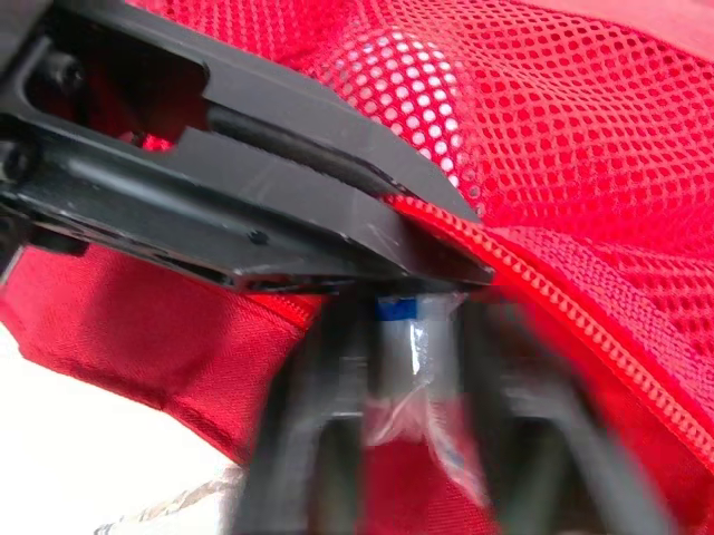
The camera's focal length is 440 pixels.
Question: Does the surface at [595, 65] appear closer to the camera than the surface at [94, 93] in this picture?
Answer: no

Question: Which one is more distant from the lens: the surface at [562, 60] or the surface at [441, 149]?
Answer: the surface at [562, 60]

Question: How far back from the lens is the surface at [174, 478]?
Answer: 4.3 inches

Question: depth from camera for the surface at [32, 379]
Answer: 4.6 inches

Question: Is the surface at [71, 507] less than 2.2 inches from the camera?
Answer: no

